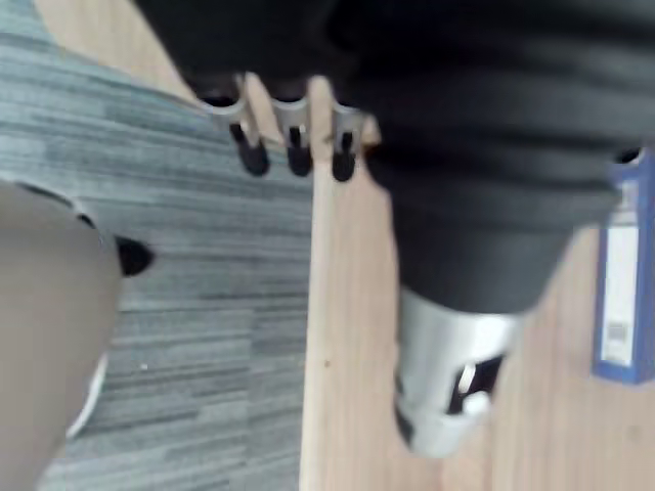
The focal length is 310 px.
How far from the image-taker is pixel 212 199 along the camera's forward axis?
1.846 ft

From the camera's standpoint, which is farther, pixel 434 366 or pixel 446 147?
pixel 434 366

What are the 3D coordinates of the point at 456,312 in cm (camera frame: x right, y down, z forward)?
(3.5, 1.8, 8.9)

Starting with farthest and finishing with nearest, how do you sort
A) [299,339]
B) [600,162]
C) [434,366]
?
[299,339] → [434,366] → [600,162]

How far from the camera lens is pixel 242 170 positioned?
58.6cm

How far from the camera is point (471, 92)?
0.058m

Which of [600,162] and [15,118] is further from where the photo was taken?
[15,118]

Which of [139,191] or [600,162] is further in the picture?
[139,191]

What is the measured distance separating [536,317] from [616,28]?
0.931 ft

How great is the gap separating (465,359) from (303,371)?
60.4cm

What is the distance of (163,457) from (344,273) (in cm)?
45.1

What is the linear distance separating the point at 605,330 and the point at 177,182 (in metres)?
0.622

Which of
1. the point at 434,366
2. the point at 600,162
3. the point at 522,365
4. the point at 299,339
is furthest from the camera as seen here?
the point at 299,339

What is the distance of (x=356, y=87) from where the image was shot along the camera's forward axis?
7.5 cm

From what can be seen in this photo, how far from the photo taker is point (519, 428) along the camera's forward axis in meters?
0.266

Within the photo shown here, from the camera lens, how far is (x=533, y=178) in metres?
0.063

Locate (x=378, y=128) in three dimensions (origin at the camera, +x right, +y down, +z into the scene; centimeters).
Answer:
(1.1, -3.0, 7.7)

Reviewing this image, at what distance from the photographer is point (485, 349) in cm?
9.4

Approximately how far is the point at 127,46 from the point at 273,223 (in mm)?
332

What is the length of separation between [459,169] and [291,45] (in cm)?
5.1

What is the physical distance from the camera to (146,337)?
1.704 feet

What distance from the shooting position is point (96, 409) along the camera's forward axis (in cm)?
48.8

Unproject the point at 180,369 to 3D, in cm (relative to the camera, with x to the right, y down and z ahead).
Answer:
(-27.2, 21.0, 54.3)
